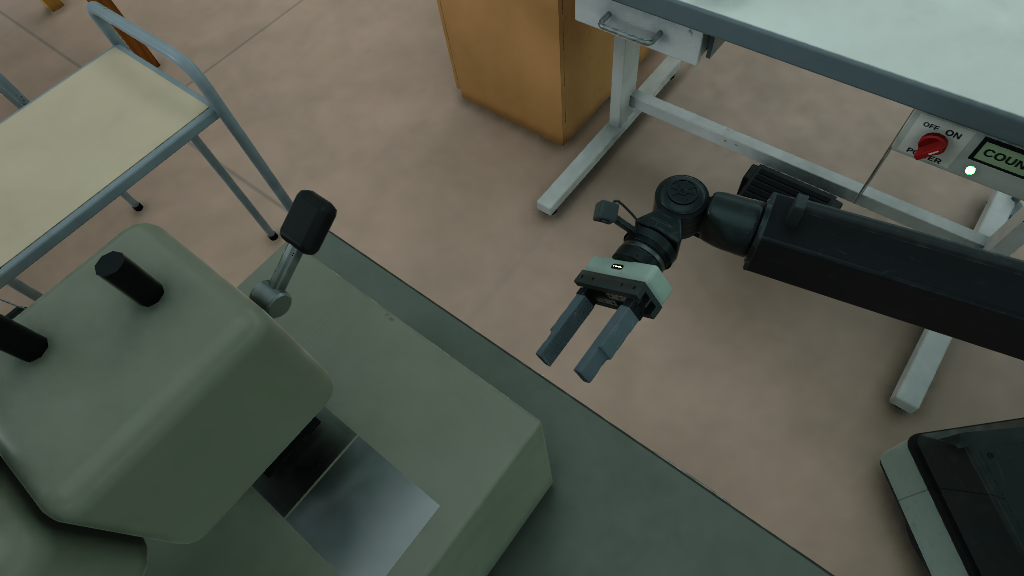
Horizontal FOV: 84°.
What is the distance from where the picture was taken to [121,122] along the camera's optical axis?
1.010 meters

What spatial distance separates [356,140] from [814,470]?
5.254 ft

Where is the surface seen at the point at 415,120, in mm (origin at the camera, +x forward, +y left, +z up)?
(1909, 321, 558)

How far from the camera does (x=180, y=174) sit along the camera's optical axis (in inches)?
74.59

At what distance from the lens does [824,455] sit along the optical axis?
1258 mm

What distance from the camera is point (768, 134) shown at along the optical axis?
1.725m

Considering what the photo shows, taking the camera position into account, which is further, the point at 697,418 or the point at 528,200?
the point at 528,200

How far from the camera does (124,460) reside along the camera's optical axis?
8.46 inches

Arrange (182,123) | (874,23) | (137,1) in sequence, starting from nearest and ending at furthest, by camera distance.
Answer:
(874,23) → (182,123) → (137,1)

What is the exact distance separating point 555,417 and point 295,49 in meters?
2.086

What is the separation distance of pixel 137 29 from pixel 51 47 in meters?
1.909

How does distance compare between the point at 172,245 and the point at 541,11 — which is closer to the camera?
the point at 172,245

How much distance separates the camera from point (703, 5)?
33.63 inches

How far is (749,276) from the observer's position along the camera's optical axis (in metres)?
1.495

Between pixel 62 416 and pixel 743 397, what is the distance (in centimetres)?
134.3

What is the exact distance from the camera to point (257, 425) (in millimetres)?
266

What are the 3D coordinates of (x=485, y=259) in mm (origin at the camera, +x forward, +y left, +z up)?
(1605, 74, 80)

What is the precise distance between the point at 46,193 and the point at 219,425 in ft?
3.176

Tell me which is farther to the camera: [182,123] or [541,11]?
[541,11]

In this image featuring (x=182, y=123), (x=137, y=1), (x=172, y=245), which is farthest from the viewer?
(x=137, y=1)

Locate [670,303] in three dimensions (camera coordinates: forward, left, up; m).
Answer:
(1.479, -0.409, -0.040)

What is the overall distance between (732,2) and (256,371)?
0.876 metres

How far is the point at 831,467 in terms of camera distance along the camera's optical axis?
124.4 cm
